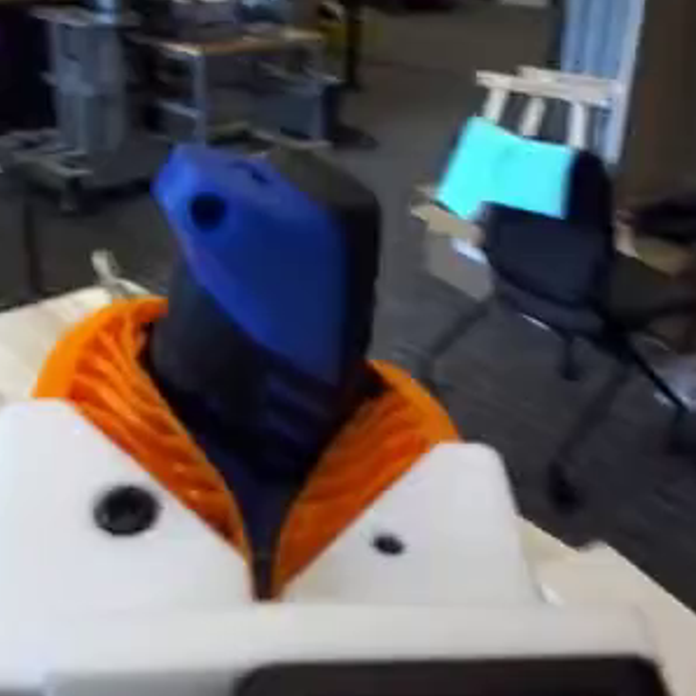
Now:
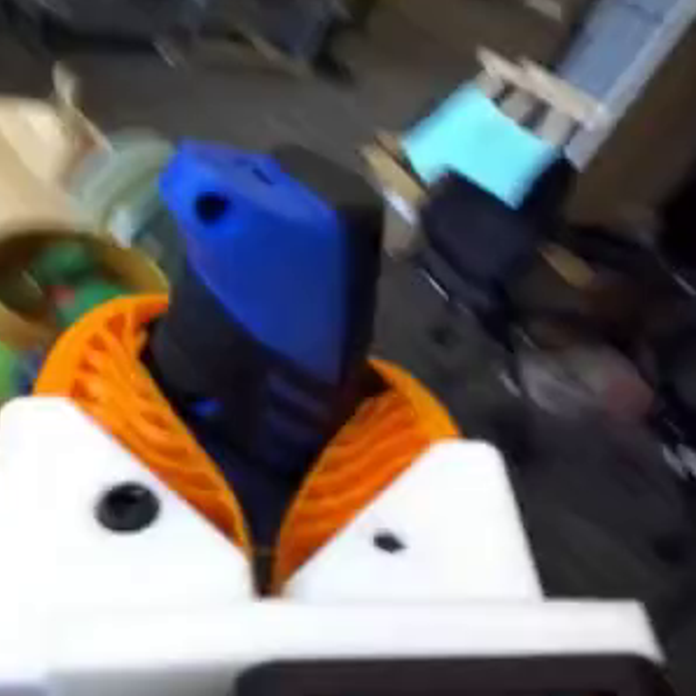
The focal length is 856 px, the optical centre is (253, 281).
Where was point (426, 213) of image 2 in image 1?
[488, 249]
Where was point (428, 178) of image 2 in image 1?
[475, 216]
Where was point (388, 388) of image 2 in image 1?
on the gripper
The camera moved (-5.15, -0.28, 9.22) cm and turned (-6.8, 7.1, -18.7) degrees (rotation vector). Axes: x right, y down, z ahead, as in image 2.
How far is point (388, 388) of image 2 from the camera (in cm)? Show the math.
In image 1: it moves with the camera, so can't triangulate
Depth ≈ 17.6 cm
